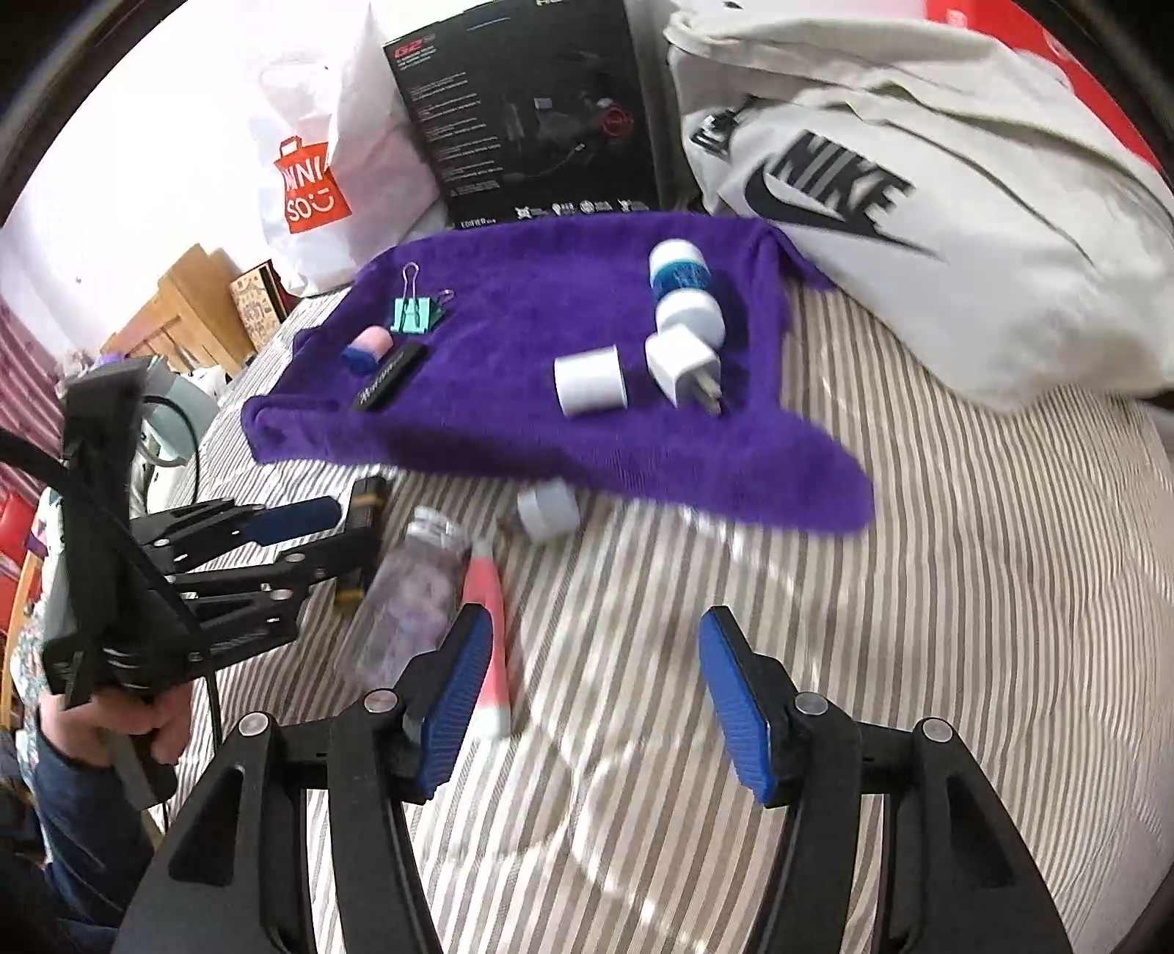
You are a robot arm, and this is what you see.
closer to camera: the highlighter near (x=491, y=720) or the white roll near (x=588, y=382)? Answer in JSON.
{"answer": "highlighter"}

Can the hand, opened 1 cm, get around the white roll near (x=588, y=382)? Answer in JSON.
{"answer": false}

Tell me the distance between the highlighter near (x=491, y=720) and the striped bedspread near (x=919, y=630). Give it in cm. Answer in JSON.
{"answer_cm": 17.3}

